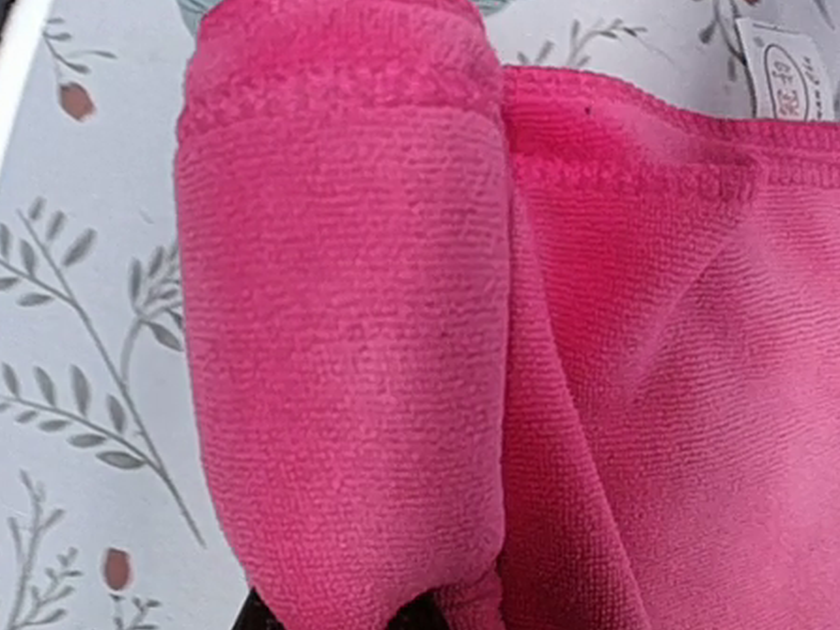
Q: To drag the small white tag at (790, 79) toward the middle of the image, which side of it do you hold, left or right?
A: left
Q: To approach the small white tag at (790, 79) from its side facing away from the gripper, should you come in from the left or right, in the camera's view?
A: right
